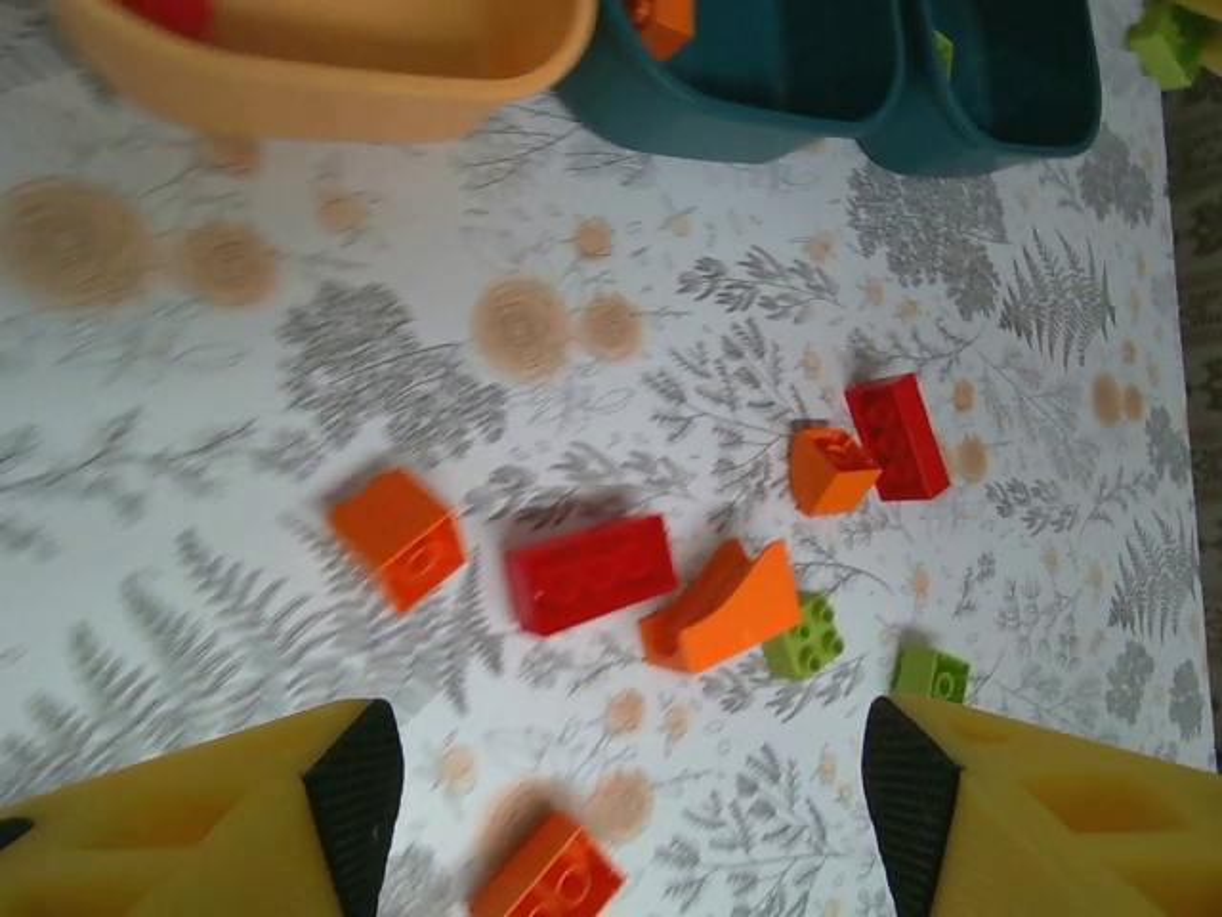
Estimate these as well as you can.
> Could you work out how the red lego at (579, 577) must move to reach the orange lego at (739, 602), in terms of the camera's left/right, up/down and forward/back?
0.064m right / 0.015m down / 0.028m forward.
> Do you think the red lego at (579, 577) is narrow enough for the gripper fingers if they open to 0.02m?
No.
